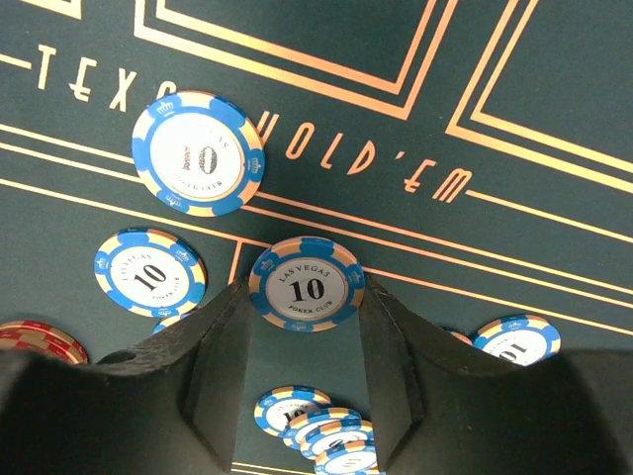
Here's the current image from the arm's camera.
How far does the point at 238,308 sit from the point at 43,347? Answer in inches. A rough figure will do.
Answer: 4
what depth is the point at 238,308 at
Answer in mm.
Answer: 117
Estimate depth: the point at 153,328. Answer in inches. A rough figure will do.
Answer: 6
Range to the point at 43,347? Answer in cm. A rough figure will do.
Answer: 15
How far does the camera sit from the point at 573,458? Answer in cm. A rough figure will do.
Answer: 3
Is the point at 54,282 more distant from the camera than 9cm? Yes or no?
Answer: yes
